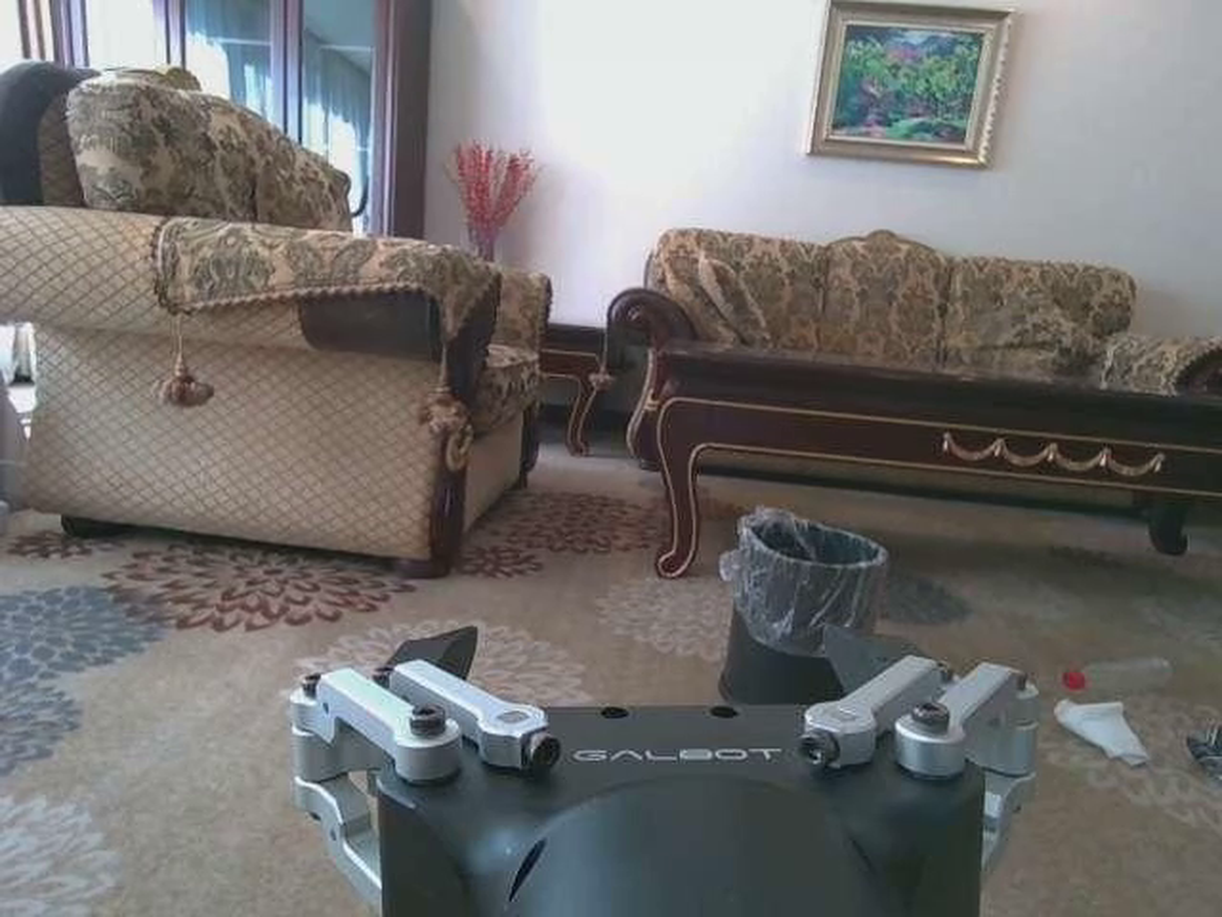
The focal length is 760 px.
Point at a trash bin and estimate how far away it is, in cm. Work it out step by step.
Location: (799, 574)
Edge pixels: (734, 605), (879, 605)
Span in pixels = 879 − 734 = 145 px
True span ≈ 20.9 cm
Depth = focal length × true span / span in pixels = 760 × 20.9 / 145 = 109.5 cm
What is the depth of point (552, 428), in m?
3.55
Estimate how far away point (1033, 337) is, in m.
3.06
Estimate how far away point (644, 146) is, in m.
3.54
